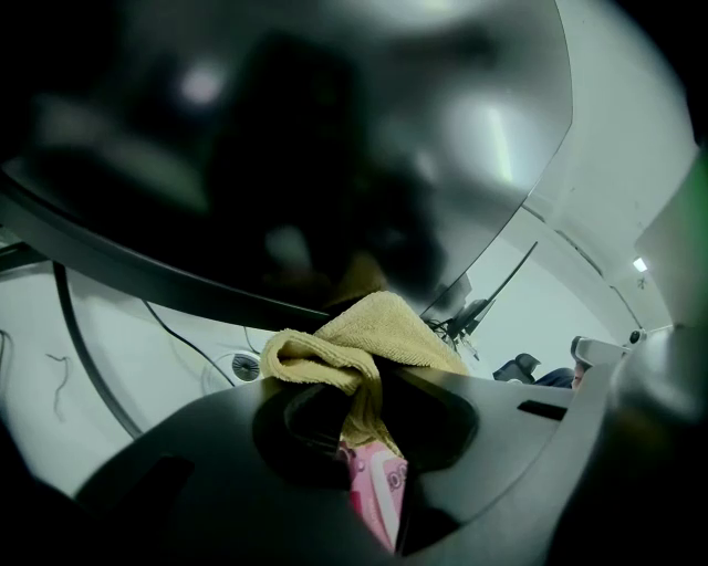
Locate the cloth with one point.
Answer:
(366,343)

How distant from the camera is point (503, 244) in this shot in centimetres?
243.0
